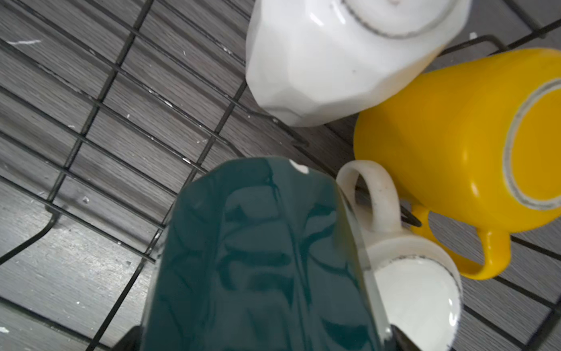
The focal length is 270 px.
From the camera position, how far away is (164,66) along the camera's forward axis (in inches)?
7.90

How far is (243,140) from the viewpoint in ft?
0.716

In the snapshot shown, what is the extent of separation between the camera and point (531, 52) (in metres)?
0.126

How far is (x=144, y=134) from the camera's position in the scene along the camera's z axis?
202 mm

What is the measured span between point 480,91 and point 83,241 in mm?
272

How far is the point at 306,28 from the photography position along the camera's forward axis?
98mm

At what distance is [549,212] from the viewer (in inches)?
5.12

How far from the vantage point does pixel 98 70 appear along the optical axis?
0.193 metres

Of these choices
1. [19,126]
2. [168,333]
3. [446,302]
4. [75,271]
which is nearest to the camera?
[168,333]

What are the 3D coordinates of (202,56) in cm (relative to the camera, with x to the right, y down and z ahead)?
(-6.1, -8.5, 20.5)

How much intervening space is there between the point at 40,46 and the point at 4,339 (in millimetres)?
223

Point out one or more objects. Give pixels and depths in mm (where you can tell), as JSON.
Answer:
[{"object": "yellow mug", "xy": [480, 138], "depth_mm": 120}, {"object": "cream faceted mug", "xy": [350, 33], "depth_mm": 91}, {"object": "teal faceted mug", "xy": [262, 274]}, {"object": "white mug", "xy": [413, 296], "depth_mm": 141}]

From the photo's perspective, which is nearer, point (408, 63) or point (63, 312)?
point (408, 63)

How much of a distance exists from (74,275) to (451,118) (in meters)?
0.278

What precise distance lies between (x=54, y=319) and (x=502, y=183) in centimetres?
31.7

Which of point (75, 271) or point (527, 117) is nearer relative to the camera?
point (527, 117)

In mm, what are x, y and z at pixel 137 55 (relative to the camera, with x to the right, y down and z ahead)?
(-107, -83, 196)

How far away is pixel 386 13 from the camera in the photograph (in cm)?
8.9
